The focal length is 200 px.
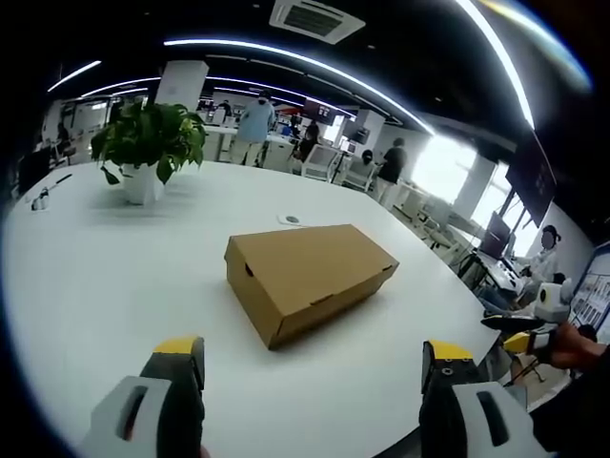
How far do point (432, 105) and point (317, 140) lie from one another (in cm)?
314.9

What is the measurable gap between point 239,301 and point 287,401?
17.0 centimetres

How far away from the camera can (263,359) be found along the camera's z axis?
0.778ft

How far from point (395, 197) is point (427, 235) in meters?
1.27

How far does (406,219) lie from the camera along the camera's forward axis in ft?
13.36

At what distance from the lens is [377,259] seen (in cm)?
37.9

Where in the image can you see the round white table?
(96, 276)

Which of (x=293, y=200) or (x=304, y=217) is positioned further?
(x=293, y=200)

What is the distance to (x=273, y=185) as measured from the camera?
0.82 meters

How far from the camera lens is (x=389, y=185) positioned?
3243 mm

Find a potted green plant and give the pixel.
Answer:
[148, 148]

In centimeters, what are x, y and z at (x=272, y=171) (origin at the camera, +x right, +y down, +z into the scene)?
(-22.7, -41.9, 101.7)

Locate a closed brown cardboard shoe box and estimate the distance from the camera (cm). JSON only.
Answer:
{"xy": [310, 280], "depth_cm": 26.6}

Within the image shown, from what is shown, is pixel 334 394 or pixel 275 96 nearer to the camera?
pixel 334 394

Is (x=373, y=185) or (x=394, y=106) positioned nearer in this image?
(x=373, y=185)

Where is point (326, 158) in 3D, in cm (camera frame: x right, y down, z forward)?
(17.3, -125.3, 260.8)

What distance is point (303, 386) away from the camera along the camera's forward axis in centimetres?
22.0

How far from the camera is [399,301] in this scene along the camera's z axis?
1.460ft

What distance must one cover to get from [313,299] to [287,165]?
3.01 m

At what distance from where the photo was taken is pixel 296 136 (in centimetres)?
435.2
